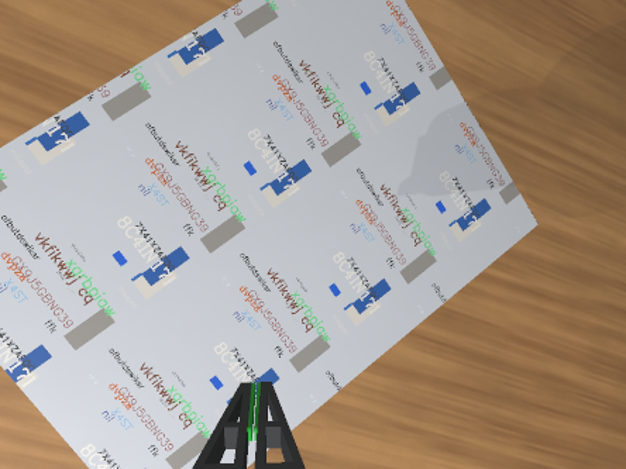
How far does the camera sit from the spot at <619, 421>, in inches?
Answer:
Somewhere near 14.1 in.
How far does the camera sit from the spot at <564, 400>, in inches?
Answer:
Somewhere near 13.6 in.
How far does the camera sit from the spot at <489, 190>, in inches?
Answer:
Somewhere near 13.1 in.
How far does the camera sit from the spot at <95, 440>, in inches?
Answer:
Somewhere near 10.3 in.
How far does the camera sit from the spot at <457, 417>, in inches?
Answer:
Somewhere near 12.7 in.
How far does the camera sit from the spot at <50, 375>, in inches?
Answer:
Somewhere near 10.1 in.
